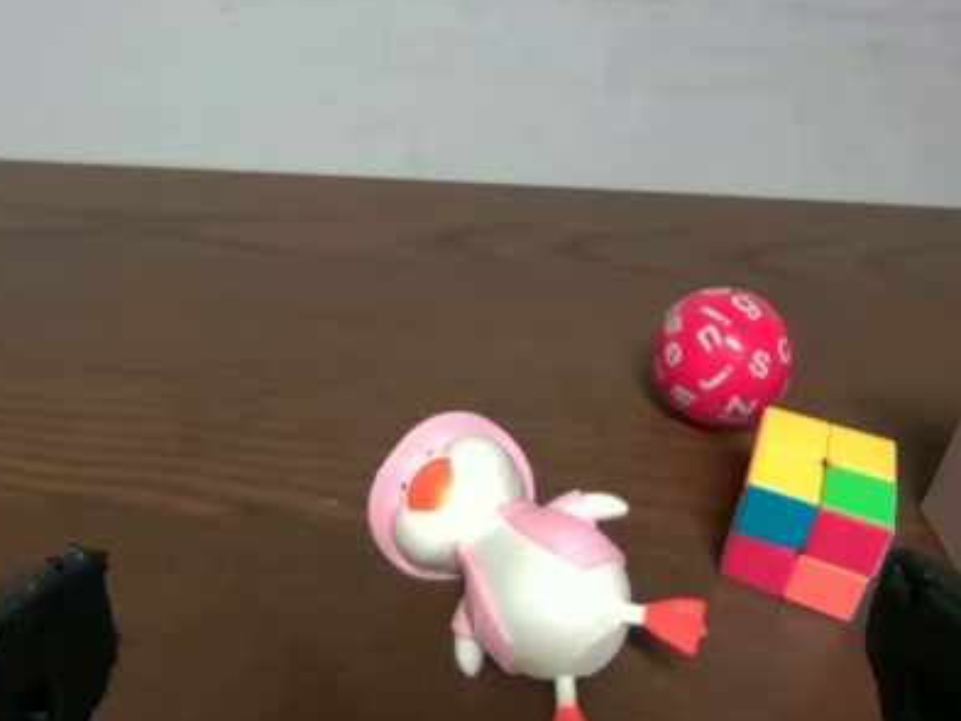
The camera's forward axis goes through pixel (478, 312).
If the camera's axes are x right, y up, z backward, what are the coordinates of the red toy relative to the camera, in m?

(0.105, -0.017, -0.345)

